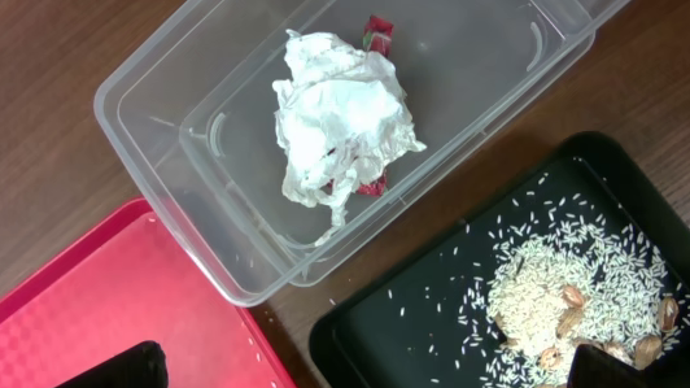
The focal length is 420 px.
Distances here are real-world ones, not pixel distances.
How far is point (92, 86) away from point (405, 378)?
397 millimetres

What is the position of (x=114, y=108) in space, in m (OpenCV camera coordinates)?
(-0.157, -0.058, 0.297)

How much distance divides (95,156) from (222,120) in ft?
0.447

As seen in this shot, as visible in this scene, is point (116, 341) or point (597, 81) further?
point (116, 341)

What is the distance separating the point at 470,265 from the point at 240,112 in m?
0.237

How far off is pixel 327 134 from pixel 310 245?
0.100m

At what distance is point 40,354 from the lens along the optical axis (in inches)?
16.04

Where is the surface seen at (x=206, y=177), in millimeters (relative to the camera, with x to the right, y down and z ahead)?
(-120, -14, 373)

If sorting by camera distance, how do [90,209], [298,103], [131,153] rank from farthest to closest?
[90,209], [298,103], [131,153]

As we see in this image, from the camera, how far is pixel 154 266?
0.390 metres

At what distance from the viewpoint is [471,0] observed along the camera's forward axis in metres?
0.348

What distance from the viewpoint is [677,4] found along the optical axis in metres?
0.317

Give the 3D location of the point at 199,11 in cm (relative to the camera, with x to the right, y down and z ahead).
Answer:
(-9.8, -12.3, 29.1)

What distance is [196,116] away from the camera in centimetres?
38.1

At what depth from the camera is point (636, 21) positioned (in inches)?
12.69

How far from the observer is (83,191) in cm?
41.4

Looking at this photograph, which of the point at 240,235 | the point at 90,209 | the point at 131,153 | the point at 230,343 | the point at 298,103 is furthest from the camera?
the point at 90,209

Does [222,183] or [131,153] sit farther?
[222,183]

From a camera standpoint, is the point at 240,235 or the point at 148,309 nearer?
the point at 240,235

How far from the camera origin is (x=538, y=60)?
332 mm

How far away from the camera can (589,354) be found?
8.4cm

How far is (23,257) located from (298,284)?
0.927 ft

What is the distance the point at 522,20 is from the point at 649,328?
0.261 meters
